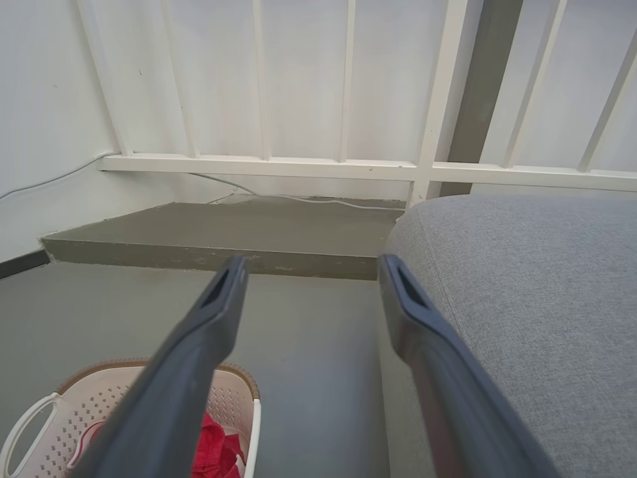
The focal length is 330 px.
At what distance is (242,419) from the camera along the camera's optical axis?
0.440 metres

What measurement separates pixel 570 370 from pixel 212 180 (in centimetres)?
102.7

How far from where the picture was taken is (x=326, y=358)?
0.627m

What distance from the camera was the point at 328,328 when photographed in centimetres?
69.0

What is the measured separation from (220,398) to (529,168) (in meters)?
0.847

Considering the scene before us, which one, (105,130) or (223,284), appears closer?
(223,284)

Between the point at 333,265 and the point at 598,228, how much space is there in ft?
1.733

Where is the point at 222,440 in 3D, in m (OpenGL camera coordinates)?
(-0.126, -0.265, -0.419)

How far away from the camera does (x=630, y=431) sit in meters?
0.187

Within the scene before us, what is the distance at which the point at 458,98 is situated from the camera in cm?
93.7

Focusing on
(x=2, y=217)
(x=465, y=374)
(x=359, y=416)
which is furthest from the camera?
(x=2, y=217)

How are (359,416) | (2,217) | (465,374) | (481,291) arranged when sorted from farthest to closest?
(2,217), (359,416), (481,291), (465,374)

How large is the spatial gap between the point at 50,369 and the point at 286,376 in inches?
17.83

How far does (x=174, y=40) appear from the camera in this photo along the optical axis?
2.261 feet

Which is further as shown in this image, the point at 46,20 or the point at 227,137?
the point at 227,137

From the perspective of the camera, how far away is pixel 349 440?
50.2cm

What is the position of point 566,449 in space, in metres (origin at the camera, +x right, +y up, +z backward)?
(0.143, -0.121, -0.188)

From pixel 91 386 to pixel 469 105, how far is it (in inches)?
41.55

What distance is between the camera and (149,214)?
0.960m

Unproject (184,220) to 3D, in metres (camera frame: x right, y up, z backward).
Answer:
(-0.391, 0.054, -0.930)

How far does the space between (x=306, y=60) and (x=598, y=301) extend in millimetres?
805

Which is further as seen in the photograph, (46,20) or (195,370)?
(46,20)

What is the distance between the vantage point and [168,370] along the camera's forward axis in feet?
0.215
